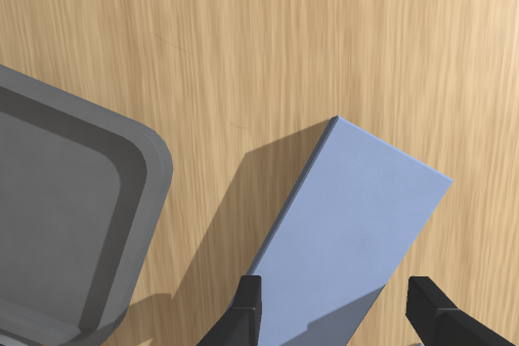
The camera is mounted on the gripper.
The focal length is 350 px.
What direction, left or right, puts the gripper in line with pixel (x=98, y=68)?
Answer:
Left, no doubt.
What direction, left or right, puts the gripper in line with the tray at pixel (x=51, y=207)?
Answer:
Left, no doubt.
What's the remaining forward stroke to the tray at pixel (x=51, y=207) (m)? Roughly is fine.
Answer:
0.04 m.
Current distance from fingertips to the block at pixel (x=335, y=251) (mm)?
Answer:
I estimate 21 mm.
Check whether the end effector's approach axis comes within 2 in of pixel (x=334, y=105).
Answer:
No.
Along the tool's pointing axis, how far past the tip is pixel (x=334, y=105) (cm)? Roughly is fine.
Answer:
Something like 4 cm.
